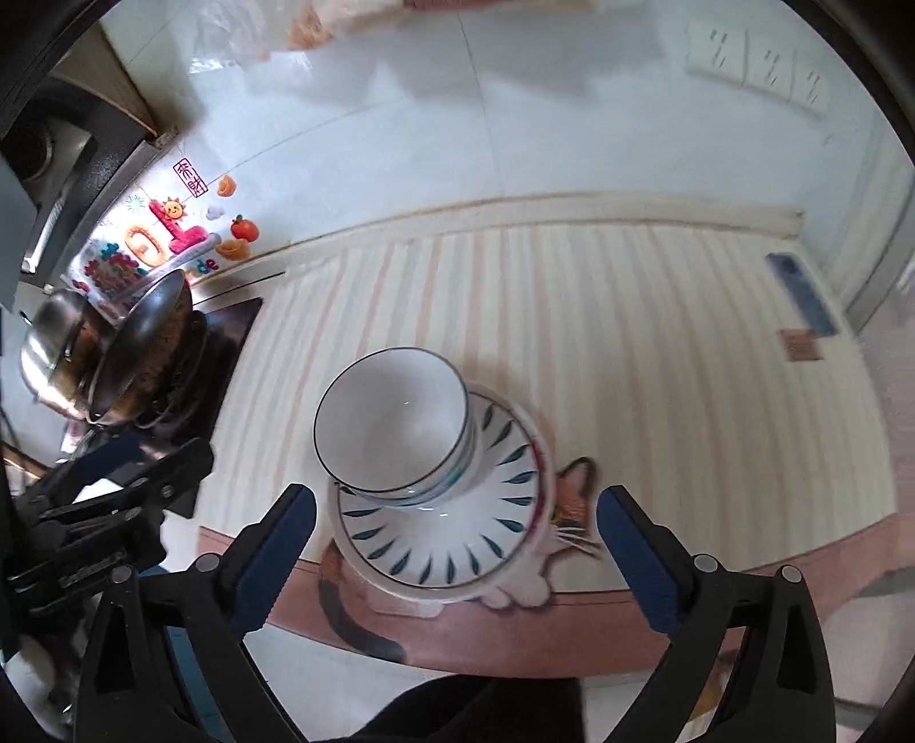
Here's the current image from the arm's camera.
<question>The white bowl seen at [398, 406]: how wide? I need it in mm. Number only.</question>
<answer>107</answer>
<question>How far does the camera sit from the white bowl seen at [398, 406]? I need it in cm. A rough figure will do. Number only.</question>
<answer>26</answer>
